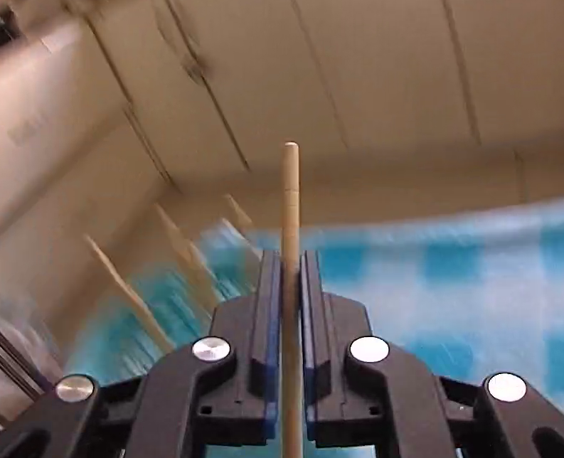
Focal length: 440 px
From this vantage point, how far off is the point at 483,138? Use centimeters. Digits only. 104.7
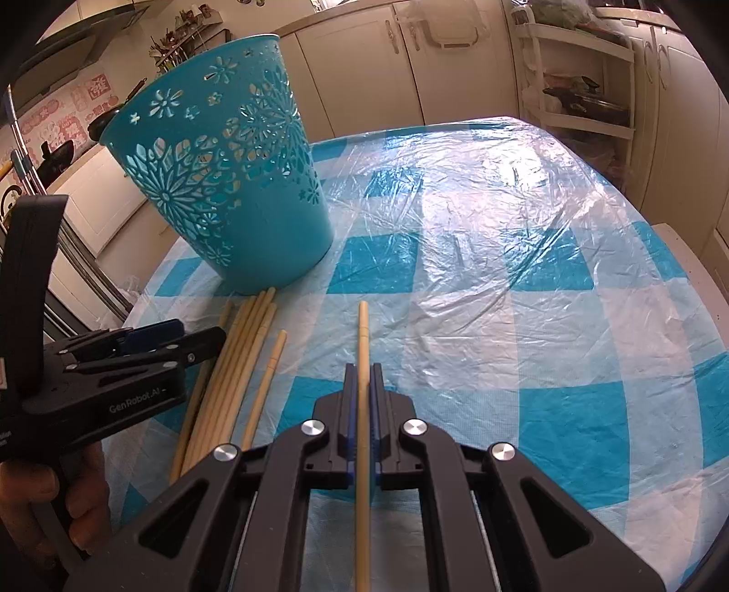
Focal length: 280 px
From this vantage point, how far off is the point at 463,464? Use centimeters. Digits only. 6.2
